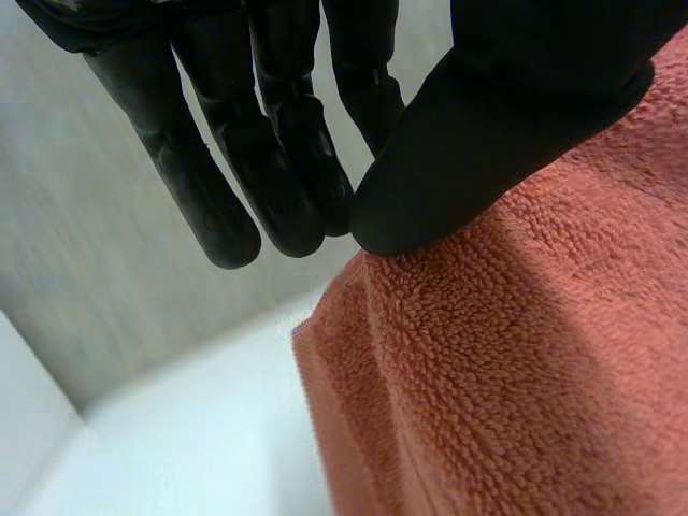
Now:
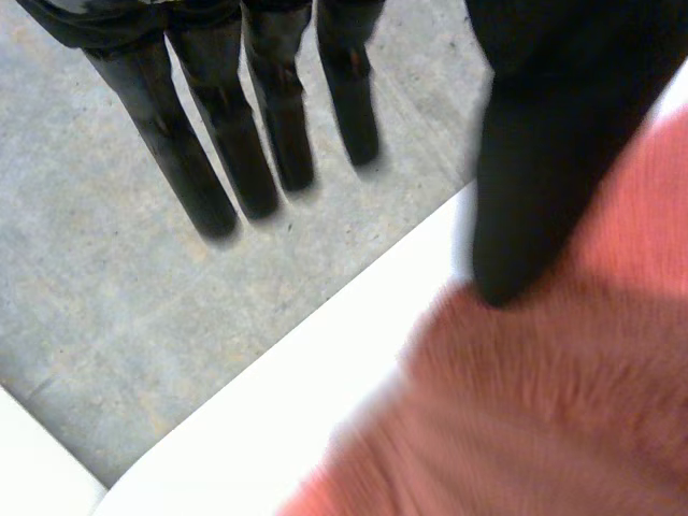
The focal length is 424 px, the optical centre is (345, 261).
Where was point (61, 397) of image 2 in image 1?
[54, 331]
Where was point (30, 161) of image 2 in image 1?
[66, 129]
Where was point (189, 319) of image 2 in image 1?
[175, 292]
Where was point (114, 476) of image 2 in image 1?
[86, 402]
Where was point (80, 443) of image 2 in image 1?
[62, 371]
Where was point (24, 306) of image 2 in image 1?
[36, 251]
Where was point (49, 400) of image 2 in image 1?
[43, 332]
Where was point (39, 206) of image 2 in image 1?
[66, 170]
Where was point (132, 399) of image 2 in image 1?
[113, 345]
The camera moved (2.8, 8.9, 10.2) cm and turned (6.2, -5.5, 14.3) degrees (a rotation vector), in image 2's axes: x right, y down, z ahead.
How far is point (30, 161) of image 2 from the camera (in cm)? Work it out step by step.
Same point in image 1: (66, 129)
Lens distortion: small
With the camera's turn undone = (66, 129) rotated by (-6.2, 5.5, -14.3) degrees = (109, 245)
Shift in y = 245 - 161 = 84 px
Pixels from centre = 245 - 261 = -16 px
Depth = (focal length × move down - pixels from centre × move ahead) / shift = (424 × 8.9 - (-16) × 10.2) / 84 = (3773.6 - (-163.2)) / 84 = 3936.8 / 84 = 46.9 cm
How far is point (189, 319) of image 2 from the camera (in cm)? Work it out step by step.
Same point in image 1: (175, 292)
Lens distortion: small
With the camera's turn undone = (175, 292) rotated by (-6.2, 5.5, -14.3) degrees = (236, 372)
Shift in y = 372 - 319 = 53 px
Pixels from centre = 372 - 261 = 111 px
Depth = (focal length × move down - pixels from centre × move ahead) / shift = (424 × 8.9 - 111 × 10.2) / 53 = (3773.6 - 1132.2) / 53 = 2641.4 / 53 = 49.8 cm
